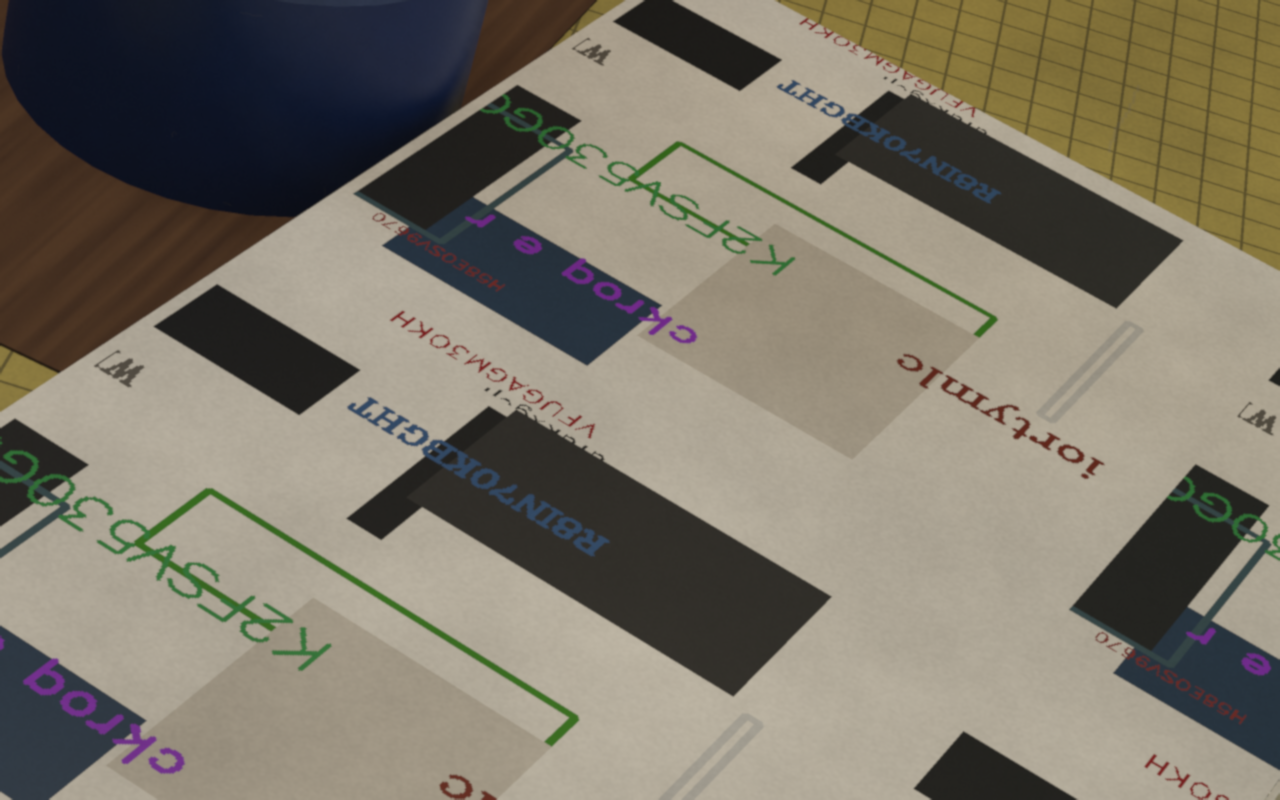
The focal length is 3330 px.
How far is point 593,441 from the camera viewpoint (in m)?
0.476

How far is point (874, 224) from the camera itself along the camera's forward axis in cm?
53.7

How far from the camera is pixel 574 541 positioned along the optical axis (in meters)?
0.458

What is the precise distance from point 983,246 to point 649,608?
0.118 meters

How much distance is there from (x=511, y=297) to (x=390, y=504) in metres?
0.055

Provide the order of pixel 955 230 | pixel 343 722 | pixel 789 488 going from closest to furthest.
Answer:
1. pixel 343 722
2. pixel 789 488
3. pixel 955 230

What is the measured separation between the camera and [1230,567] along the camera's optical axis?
48.9cm

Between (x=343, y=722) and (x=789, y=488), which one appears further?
(x=789, y=488)

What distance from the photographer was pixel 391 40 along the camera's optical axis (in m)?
0.513

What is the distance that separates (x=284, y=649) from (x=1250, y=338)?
18.7 cm

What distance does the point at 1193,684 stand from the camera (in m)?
0.466

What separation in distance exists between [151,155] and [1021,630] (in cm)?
15.7

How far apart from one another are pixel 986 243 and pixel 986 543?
77 mm

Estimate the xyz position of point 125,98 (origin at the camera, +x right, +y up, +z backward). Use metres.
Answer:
(-0.080, 0.047, -0.515)

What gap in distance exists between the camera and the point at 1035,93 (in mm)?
615

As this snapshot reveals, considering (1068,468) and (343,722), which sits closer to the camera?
(343,722)

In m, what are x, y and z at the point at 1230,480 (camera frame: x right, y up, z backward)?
(0.090, -0.012, -0.506)

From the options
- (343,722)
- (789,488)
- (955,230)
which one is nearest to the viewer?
(343,722)

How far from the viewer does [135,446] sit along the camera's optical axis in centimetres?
45.1

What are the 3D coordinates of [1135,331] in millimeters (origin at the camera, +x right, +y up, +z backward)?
(79, 11, -532)

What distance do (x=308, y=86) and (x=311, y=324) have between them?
0.159ft

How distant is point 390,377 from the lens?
47.6cm

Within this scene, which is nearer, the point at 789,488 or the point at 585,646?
the point at 585,646
